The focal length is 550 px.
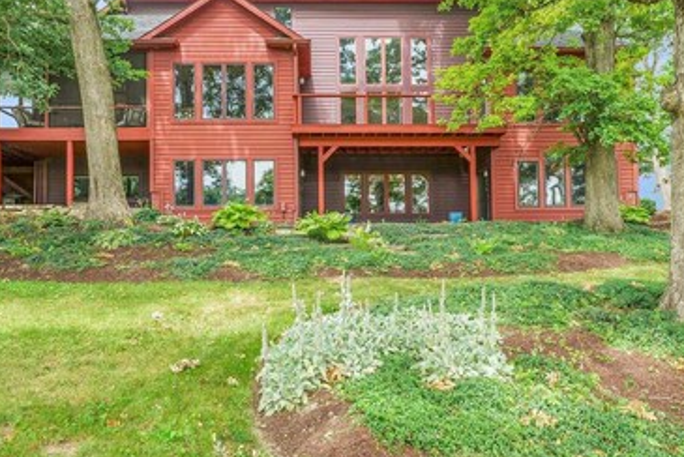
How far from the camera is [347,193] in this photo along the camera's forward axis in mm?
20185

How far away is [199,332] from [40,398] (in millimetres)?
1906

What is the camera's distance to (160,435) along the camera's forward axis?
3.76m

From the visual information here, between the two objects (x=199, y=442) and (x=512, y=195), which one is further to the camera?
(x=512, y=195)

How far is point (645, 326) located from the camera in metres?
5.08

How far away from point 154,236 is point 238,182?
7.00 m

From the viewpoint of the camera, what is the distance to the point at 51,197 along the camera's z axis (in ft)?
64.8

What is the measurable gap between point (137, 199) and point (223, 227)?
21.3 ft

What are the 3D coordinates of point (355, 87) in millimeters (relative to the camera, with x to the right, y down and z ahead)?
(419, -4948, 19802)

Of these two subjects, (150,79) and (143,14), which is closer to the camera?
(150,79)

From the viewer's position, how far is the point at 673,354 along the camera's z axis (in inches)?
181

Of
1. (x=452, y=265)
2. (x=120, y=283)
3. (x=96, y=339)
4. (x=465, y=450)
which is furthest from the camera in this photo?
(x=452, y=265)

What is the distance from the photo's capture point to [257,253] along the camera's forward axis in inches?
396

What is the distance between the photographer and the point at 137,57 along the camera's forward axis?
19.2 meters

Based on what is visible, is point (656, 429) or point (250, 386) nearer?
point (656, 429)

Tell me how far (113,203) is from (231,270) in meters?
4.19

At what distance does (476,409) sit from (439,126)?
14.4m

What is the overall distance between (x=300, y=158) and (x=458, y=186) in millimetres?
5807

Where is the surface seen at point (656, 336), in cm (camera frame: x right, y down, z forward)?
(273, 95, 489)

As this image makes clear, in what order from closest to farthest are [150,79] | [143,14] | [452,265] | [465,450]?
[465,450], [452,265], [150,79], [143,14]

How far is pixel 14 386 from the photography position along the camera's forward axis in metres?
4.55

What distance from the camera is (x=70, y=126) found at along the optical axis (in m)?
18.3

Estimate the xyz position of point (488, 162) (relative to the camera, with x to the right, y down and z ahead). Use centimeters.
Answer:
(510, -230, 1983)
